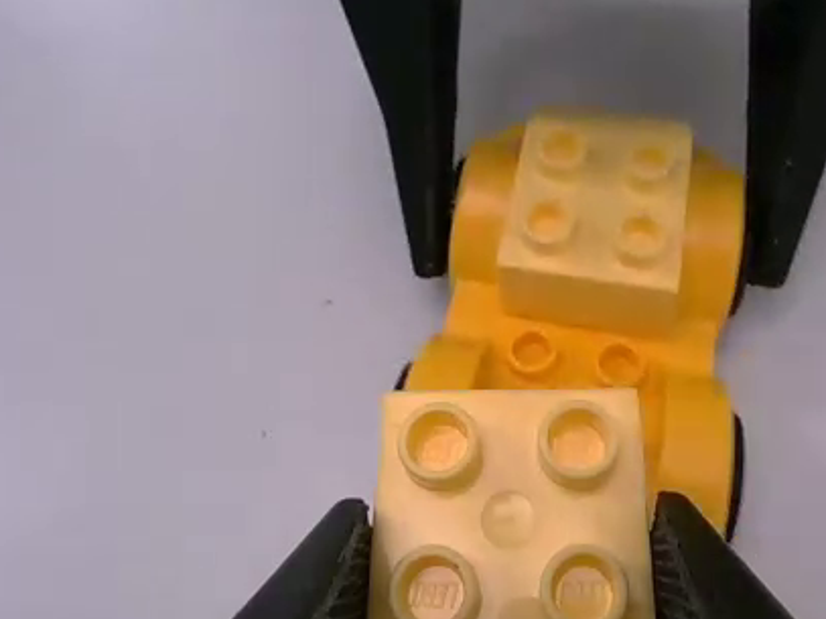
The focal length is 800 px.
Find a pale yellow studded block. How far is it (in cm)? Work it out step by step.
Position in the image: (510, 609)
Endpoints: (372, 560), (648, 560)
Apparent size = 648 - 372 = 276 px
True size: about 3.1 cm
Depth = focal length * true size / apparent size = 800 * 3.1 / 276 = 9.0 cm
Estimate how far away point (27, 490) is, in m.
0.158
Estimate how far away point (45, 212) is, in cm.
19.3
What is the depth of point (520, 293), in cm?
14.4
